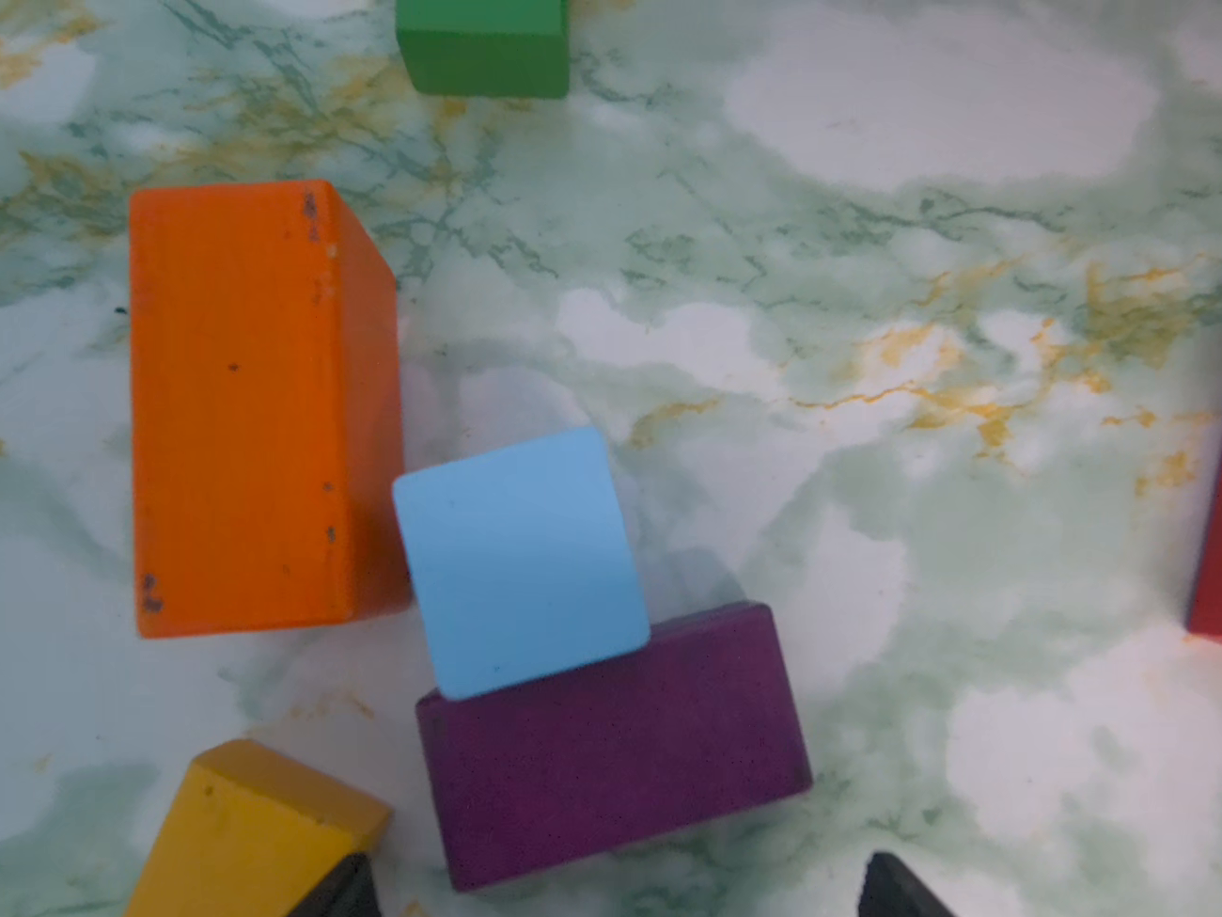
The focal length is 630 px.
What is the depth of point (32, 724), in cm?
11.2
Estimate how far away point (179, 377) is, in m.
0.09
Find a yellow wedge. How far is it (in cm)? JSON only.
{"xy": [220, 880], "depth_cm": 9.7}
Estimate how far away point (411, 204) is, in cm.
12.1
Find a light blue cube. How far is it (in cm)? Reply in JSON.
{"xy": [519, 561], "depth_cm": 8.9}
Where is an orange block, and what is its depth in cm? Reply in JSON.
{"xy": [259, 409], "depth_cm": 8.7}
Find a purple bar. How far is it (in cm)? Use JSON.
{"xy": [611, 749], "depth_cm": 10.2}
